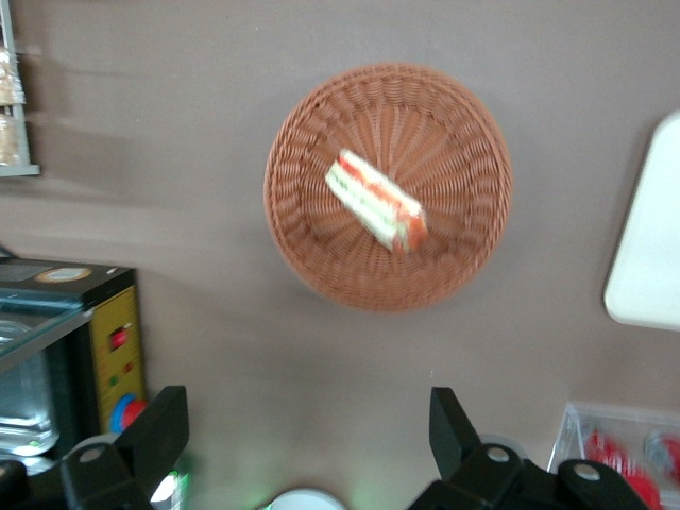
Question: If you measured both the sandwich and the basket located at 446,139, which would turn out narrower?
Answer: the sandwich

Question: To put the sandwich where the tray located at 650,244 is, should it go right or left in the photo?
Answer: right

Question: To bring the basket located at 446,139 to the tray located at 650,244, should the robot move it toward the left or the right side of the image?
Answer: right

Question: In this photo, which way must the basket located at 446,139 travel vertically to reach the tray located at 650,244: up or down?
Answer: down

